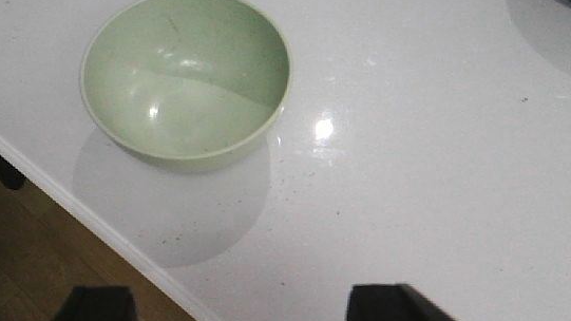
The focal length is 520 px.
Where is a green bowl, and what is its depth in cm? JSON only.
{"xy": [185, 79], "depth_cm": 37.7}
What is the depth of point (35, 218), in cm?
115.5
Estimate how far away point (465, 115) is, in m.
0.379
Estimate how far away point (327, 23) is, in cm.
41.9
